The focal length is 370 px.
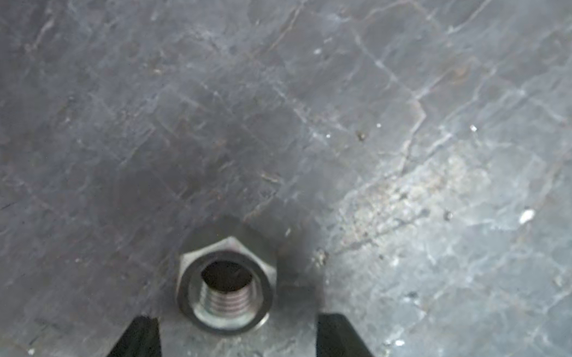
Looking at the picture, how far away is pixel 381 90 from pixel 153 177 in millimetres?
60

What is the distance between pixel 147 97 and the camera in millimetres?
84

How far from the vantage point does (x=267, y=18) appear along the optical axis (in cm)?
8.2

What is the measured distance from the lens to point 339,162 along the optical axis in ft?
0.31

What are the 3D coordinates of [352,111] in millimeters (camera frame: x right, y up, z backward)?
(16, 16, -91)

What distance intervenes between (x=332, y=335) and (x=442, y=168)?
47 mm

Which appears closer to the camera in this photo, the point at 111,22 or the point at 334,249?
the point at 111,22

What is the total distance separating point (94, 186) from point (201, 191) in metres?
0.03

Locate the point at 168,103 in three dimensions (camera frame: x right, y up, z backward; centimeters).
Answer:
(-2.9, 1.7, -8.5)

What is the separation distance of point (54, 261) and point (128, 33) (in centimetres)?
6.1

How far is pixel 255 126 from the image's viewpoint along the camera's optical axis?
0.09 m

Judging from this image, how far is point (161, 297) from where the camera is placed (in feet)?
0.33

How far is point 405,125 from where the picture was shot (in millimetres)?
94

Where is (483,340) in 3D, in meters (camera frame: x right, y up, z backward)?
(0.053, -0.041, -0.116)

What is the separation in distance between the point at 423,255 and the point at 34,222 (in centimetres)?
10.3

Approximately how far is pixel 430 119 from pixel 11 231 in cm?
11.1

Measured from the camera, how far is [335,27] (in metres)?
0.09

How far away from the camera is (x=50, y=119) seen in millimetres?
83

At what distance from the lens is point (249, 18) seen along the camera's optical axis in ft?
0.27

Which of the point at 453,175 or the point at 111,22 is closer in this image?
the point at 111,22
